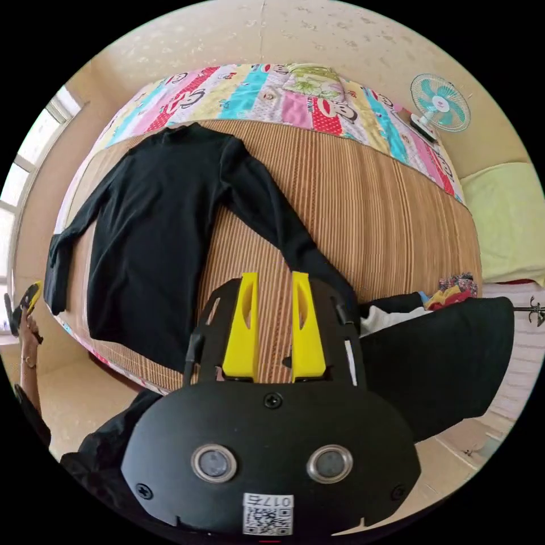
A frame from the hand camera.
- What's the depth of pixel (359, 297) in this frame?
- 0.30 metres
